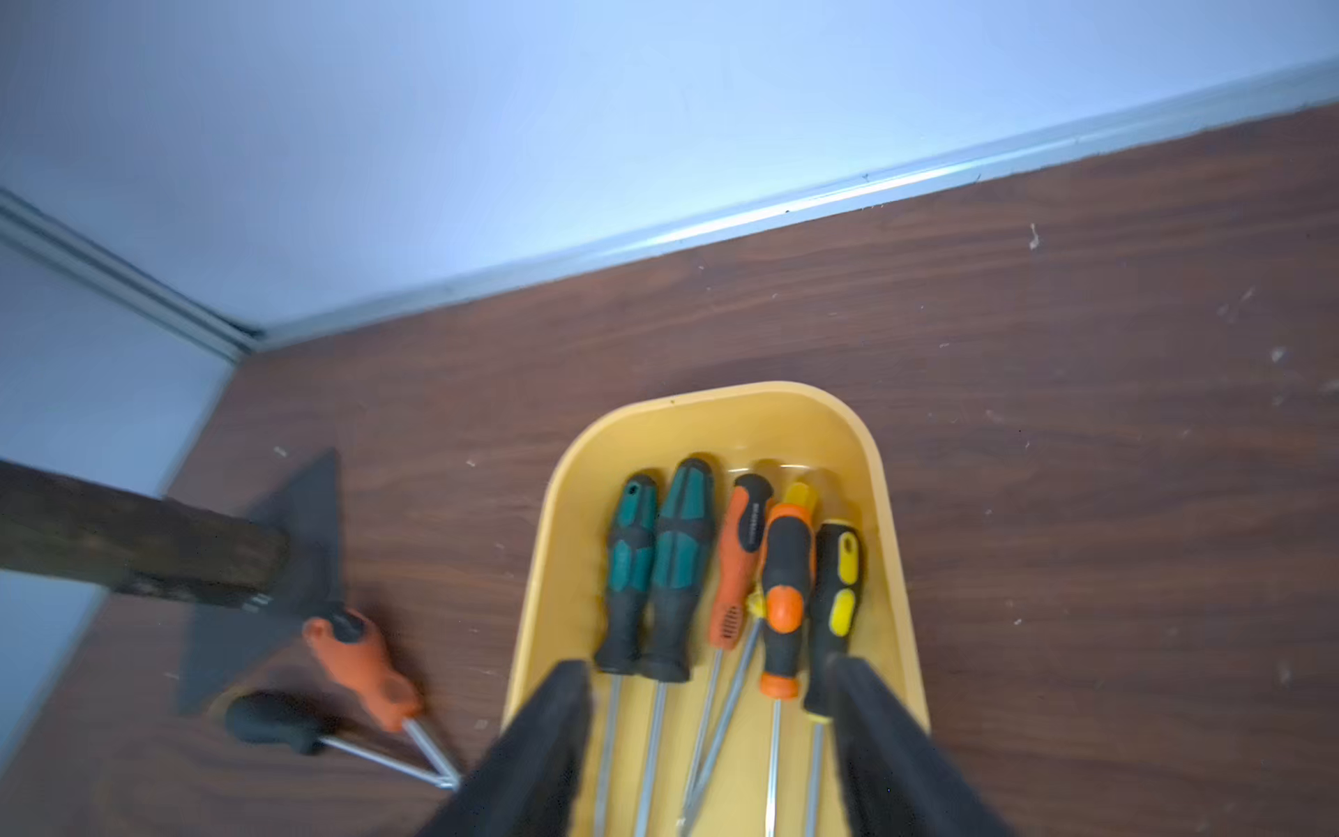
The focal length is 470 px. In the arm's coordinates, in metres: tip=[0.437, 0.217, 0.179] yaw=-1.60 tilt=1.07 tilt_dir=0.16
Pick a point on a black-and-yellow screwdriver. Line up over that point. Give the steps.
Black-and-yellow screwdriver: pixel (839, 577)
Where the gripper would land: (812, 727)
Error right in the image ≈ 0.023 m
Error up in the image ≈ 0.056 m
Image right, in the arm's axes = (cos(yaw), sin(yaw)) = (cos(-1.60), sin(-1.60)) = (-0.029, -1.000)
Image up, in the arm's axes = (-sin(yaw), cos(yaw)) = (1.000, -0.029)
Move = error right × image right + error up × image up = 0.023 × (-0.029, -1.000) + 0.056 × (1.000, -0.029) = (0.055, -0.025) m
Goal = tip + move = (0.437, 0.217) + (0.055, -0.025) = (0.492, 0.192) m
Distance to move = √(0.055² + (-0.025)²) = 0.060 m
Lined up before the move (within 0.02 m)? 0.060 ≥ 0.02, so no
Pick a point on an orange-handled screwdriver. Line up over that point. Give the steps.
Orange-handled screwdriver: pixel (346, 643)
Where the gripper would land: (812, 727)
Error right in the image ≈ -0.277 m
Error up in the image ≈ 0.042 m
Image right, in the arm's axes = (cos(yaw), sin(yaw)) = (cos(-1.60), sin(-1.60)) = (-0.029, -1.000)
Image up, in the arm's axes = (-sin(yaw), cos(yaw)) = (1.000, -0.029)
Move = error right × image right + error up × image up = -0.277 × (-0.029, -1.000) + 0.042 × (1.000, -0.029) = (0.050, 0.276) m
Goal = tip + move = (0.437, 0.217) + (0.050, 0.276) = (0.487, 0.493) m
Distance to move = √(0.050² + 0.276²) = 0.280 m
Lined up before the move (within 0.02 m)? 0.280 ≥ 0.02, so no
